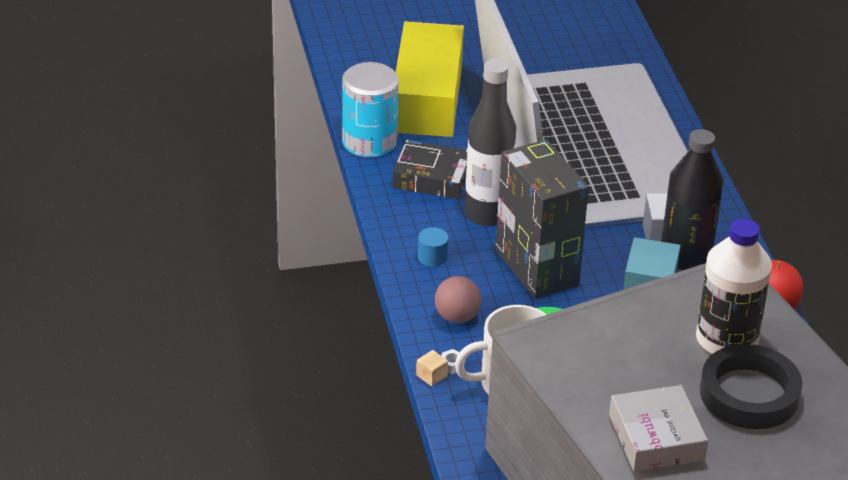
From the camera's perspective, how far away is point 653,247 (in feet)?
8.278

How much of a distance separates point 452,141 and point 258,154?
3.518ft

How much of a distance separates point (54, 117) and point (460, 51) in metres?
1.278

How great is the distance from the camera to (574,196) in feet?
8.142

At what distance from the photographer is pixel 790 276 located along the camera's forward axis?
8.249 ft

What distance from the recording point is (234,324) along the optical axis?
11.353 feet

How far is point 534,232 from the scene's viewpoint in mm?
2508

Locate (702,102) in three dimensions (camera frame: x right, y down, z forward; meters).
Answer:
(0.537, -0.265, 3.988)

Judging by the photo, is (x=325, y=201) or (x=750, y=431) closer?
(x=750, y=431)

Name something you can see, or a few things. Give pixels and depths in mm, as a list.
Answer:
- cylinder (432, 247): 2584 mm
- laptop (591, 124): 2825 mm

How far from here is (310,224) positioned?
3.521 metres

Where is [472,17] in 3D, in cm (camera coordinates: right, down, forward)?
(7.1, -32.8, 304.4)

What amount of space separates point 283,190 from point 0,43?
2.996 feet

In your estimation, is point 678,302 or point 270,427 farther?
point 270,427

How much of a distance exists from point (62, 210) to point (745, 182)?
124.1 cm

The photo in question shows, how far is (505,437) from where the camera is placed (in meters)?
2.296

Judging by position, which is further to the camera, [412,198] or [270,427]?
[270,427]

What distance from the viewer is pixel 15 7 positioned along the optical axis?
4179 millimetres
